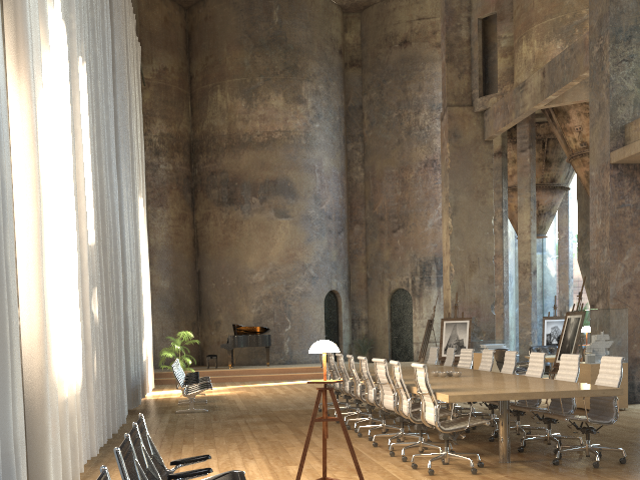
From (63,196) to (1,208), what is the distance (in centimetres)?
275

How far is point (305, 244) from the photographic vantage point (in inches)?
1085

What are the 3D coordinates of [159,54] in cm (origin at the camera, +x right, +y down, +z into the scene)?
(-486, -550, 2797)

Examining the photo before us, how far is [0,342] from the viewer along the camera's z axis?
508 centimetres

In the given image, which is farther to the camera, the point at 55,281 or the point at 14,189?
the point at 55,281

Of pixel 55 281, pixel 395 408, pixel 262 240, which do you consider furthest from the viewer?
pixel 262 240

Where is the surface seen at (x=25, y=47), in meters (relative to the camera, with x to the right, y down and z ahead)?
(-2.22, -1.42, 6.93)

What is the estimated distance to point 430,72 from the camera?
28602mm

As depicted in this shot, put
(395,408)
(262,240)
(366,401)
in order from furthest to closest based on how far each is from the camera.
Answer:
(262,240) → (366,401) → (395,408)

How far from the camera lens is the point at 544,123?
2297cm

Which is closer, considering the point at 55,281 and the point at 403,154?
the point at 55,281

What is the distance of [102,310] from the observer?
1084 centimetres

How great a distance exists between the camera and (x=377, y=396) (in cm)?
1168

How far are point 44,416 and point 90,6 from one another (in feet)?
22.1

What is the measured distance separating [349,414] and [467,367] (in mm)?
1921

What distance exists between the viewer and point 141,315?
18586 millimetres

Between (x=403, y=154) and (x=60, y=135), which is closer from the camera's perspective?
(x=60, y=135)

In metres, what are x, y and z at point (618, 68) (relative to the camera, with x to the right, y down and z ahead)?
(4.70, -2.63, 14.80)

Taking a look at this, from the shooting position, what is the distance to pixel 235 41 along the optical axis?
91.8 ft

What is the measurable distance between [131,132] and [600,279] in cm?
948

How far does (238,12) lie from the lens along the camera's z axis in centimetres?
2803

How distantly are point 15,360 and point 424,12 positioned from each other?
2510 cm

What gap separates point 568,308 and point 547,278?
18.5 m
